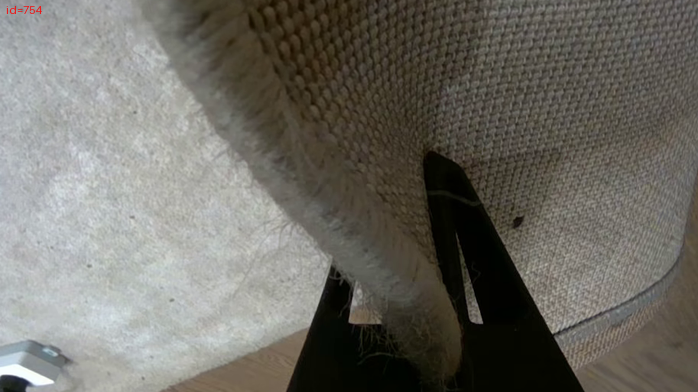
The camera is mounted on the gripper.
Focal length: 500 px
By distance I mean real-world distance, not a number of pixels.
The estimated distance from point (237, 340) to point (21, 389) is 27 cm.
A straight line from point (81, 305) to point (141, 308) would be 6 cm long.
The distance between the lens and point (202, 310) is 52 cm.
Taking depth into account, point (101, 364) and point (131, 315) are 15 cm apart.
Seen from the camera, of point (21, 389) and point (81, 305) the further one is point (21, 389).
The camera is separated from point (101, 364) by 63 cm.
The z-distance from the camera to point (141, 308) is 52 cm.
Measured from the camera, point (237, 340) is 57 cm away.
